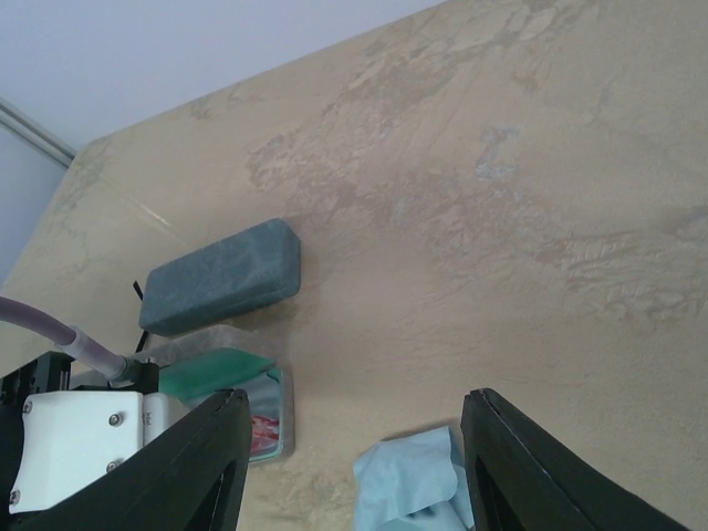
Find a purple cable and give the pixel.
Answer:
(61, 329)

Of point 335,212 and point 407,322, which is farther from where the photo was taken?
point 335,212

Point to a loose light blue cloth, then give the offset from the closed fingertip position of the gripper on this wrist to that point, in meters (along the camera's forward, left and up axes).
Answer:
[412,487], offset (0.146, -0.032, -0.092)

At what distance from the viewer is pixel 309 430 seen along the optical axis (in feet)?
1.005

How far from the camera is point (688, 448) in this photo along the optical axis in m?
0.210

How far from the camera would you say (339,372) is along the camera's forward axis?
12.53 inches

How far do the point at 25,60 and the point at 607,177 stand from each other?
30.66 inches

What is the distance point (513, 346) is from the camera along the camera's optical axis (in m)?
0.271

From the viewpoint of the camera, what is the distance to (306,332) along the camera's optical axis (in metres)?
0.350

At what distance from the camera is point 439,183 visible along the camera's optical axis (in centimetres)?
36.4

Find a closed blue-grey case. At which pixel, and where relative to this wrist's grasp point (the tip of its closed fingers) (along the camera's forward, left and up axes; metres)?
(227, 276), offset (0.279, 0.110, 0.022)

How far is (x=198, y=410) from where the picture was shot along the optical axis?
0.254ft

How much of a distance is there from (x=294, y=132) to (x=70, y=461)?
391 mm

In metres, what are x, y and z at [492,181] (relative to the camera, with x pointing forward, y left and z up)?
(0.340, -0.109, 0.064)

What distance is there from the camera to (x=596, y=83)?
1.121 ft

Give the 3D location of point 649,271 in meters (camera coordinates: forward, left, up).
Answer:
(0.257, -0.177, -0.005)

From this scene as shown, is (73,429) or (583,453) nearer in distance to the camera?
(73,429)

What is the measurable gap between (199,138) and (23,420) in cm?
46.4

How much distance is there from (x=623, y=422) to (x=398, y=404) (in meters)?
0.128

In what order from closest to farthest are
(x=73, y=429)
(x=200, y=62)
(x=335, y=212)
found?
(x=73, y=429), (x=335, y=212), (x=200, y=62)
